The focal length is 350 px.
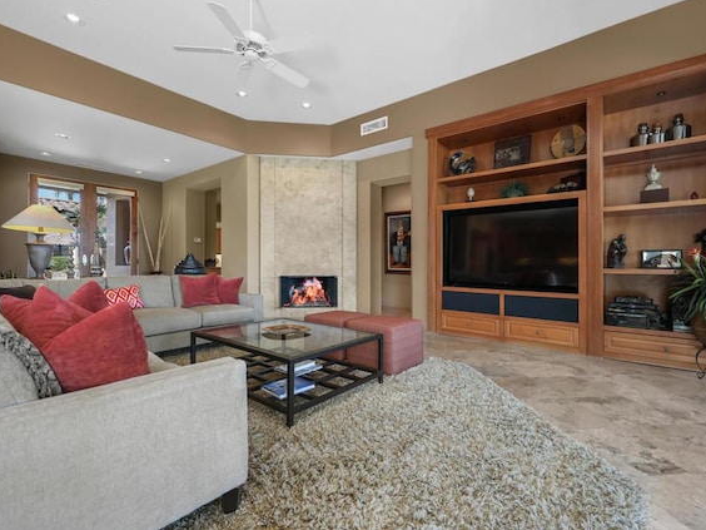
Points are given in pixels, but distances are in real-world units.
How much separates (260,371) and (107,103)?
372 centimetres

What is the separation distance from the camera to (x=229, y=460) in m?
1.25

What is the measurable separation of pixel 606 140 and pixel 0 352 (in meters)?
4.84

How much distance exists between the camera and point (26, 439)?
2.78 feet

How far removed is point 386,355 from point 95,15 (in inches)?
156

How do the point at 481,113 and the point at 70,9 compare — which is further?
the point at 481,113

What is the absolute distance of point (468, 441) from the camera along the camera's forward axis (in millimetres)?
1791

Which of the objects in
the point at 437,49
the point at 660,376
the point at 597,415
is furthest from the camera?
the point at 437,49

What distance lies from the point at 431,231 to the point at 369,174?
185 centimetres

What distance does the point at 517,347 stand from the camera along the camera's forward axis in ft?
12.4

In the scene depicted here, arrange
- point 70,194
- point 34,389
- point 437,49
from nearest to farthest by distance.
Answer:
1. point 34,389
2. point 437,49
3. point 70,194

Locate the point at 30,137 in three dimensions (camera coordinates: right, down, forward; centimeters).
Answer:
(-446, -177, 478)

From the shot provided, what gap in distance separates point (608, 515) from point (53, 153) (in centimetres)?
765

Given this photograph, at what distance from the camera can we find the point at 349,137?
5496 mm

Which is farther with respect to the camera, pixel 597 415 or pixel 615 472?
pixel 597 415

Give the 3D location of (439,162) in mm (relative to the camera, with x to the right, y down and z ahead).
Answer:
(1172, -1382, 4635)

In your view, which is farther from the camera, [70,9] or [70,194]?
[70,194]

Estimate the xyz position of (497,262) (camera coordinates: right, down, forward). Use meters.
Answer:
(1.77, -0.03, 4.22)

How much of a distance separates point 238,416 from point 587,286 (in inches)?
141

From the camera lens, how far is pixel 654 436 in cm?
189

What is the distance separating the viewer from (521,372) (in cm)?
295

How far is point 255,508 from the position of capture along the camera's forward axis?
132 cm

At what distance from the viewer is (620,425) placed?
6.62ft
